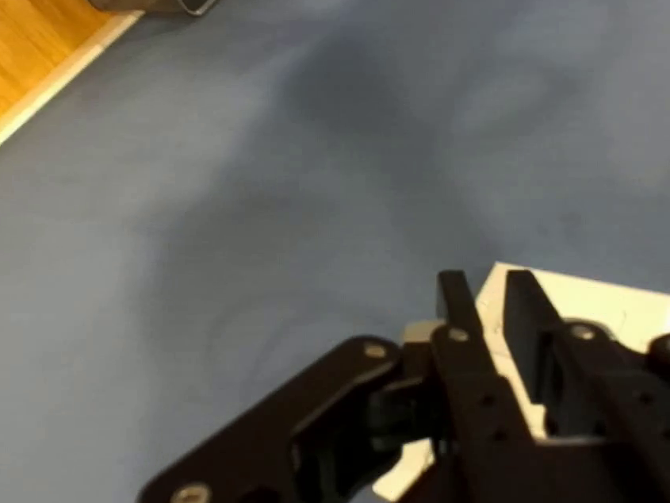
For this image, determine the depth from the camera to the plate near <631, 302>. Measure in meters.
Looks like 0.303 m.
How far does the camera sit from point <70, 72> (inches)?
It's about 45.2 in away.
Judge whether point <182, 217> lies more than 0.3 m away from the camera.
yes
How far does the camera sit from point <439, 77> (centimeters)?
Close to 55.1 cm.
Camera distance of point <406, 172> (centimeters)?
48.1 cm, roughly.
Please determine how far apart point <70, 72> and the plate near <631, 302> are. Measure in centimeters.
About 113.2 cm.
